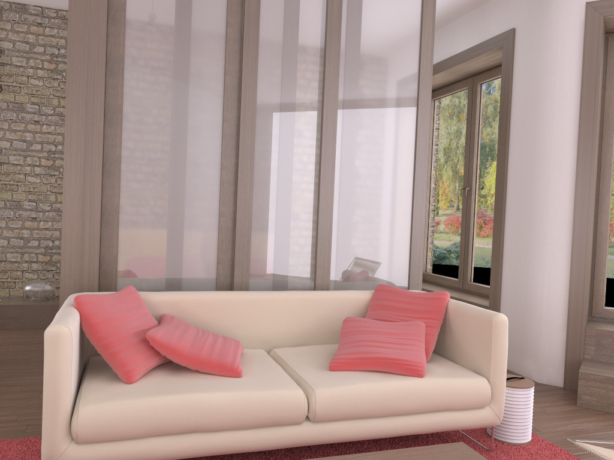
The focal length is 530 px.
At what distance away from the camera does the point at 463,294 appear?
5.38 metres

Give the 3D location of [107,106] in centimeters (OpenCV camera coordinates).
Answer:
(-118, -73, 314)

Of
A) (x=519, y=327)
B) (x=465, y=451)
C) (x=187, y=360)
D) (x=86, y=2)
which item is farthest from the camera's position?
(x=519, y=327)

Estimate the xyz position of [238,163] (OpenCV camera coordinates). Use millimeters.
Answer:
(-435, -423, 3366)

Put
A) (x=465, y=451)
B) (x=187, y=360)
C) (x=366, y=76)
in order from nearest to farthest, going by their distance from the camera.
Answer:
1. (x=465, y=451)
2. (x=187, y=360)
3. (x=366, y=76)

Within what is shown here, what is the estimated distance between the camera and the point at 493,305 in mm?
4622

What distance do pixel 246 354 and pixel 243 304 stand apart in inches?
11.6

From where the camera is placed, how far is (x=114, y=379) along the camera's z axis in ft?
7.96

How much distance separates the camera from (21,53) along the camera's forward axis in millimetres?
5413

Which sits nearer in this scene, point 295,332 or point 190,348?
point 190,348

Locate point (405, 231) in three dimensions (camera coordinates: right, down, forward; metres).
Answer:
(0.69, 0.01, 3.72)

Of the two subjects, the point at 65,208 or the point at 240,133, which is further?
the point at 240,133

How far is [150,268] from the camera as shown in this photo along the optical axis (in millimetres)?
3270

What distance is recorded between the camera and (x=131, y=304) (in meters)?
2.73

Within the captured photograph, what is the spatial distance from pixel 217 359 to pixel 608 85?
12.1ft

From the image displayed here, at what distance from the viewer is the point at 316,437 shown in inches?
95.6

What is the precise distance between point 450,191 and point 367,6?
112 inches

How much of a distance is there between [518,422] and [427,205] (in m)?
3.71

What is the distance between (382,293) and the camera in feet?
10.9

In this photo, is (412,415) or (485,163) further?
(485,163)

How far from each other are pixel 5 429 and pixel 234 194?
183 cm

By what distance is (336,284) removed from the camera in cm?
357

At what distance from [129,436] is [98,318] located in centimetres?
59
